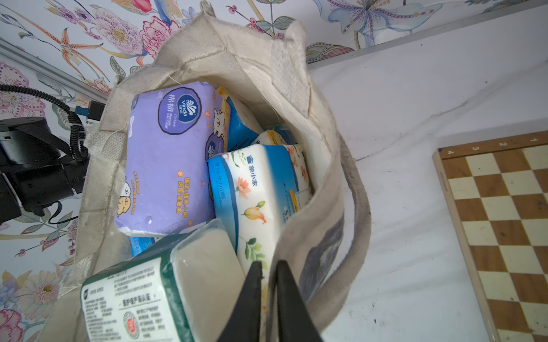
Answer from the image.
Sanity check: how long is the lilac pack seen at (169, 166) really, in m? Just the number.
Answer: 0.129
how far away is the lilac pack seen at (169, 166) from the green-white pack seen at (133, 299)
In m, please. Just the number.
Answer: 0.091
distance from camera to the green-white pack seen at (133, 299), in m? Just the number.
Answer: 0.121
